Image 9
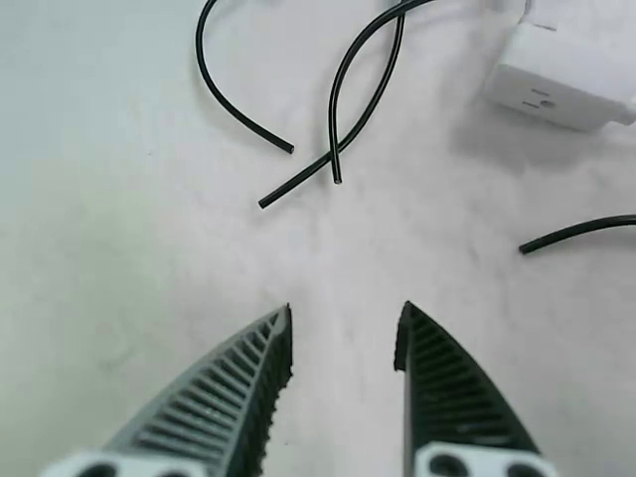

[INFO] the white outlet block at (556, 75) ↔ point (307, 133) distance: 10.3 cm
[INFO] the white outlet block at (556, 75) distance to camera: 16.2 cm
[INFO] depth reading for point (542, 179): 18.4 cm
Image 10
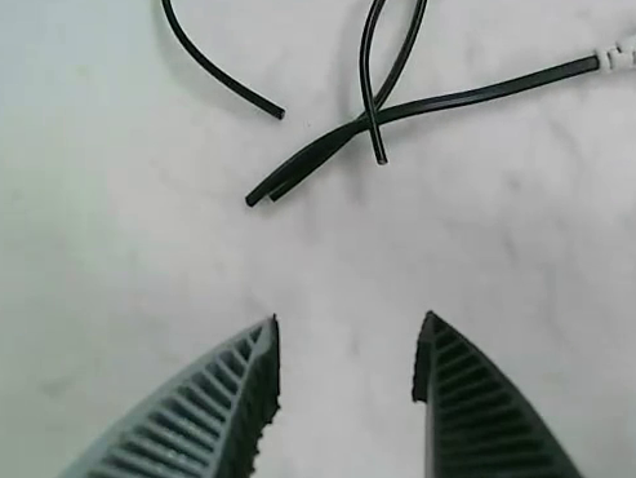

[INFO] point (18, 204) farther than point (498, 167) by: 3.3 cm
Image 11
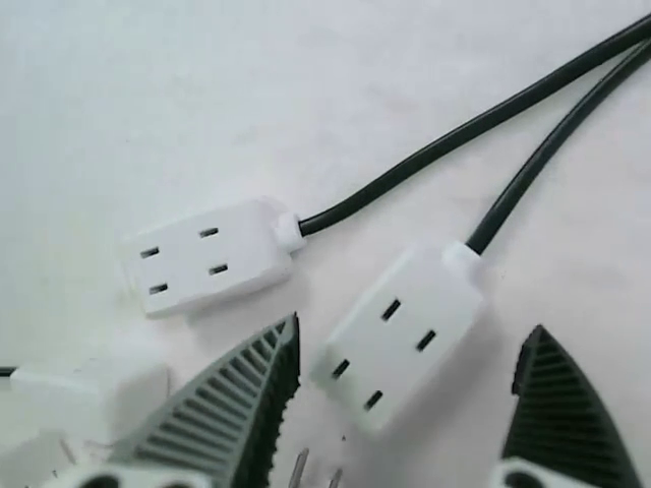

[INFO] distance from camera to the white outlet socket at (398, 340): 13.1 cm
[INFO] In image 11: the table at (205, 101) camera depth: 17.0 cm
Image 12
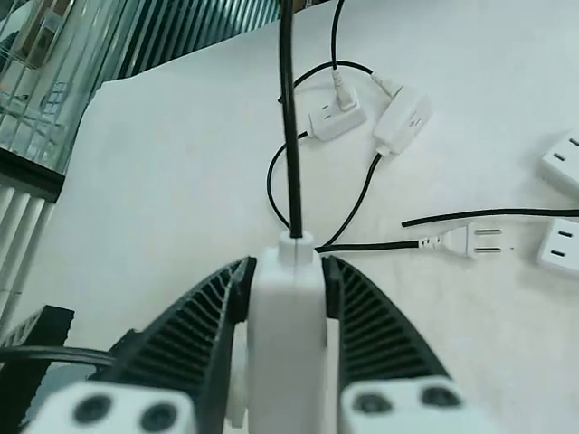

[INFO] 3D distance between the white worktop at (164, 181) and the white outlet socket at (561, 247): 44.0 cm
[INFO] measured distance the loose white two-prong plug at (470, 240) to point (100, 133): 62.5 cm
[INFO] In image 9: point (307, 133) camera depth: 21.0 cm
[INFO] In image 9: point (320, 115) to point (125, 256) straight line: 11.4 cm
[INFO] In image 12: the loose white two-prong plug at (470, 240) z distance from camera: 28.5 cm
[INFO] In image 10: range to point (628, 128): 18.9 cm
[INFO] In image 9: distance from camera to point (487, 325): 17.4 cm
